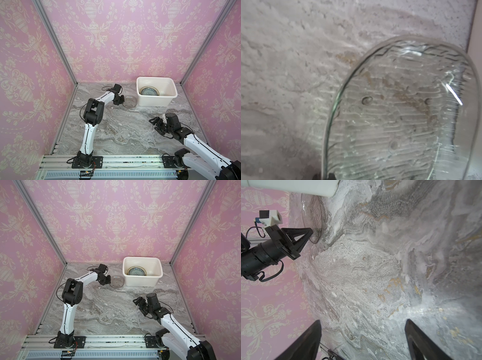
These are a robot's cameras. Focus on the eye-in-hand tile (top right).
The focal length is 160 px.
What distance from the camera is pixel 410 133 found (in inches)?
5.64

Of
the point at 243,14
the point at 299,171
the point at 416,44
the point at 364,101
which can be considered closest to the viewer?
the point at 243,14

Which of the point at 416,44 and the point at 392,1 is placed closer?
the point at 392,1

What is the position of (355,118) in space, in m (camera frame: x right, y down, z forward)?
(-0.005, 0.018, 0.107)

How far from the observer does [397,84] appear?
0.126 m

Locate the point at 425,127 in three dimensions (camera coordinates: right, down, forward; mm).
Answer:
(52, 31, 153)

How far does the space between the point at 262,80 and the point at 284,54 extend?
1.7 centimetres

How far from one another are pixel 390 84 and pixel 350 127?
0.135 feet

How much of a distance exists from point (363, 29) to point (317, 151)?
0.077 metres

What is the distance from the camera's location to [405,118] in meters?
0.136

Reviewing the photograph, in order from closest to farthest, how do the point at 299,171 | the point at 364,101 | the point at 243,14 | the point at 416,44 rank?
the point at 243,14 → the point at 299,171 → the point at 364,101 → the point at 416,44

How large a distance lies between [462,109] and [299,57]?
6.46 inches

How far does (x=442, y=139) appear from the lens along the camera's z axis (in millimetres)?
173

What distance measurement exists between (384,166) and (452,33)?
4.70 inches

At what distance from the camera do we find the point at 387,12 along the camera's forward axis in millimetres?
110

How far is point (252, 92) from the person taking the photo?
67 mm

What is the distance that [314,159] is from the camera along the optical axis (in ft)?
0.305

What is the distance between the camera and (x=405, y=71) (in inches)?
5.05

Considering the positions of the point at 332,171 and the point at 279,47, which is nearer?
the point at 279,47

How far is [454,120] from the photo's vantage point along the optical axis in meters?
0.179

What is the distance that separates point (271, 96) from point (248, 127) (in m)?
0.018

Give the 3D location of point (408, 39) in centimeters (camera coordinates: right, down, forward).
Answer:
(3.2, -3.4, 12.5)

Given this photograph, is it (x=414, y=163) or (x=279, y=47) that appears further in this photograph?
(x=414, y=163)
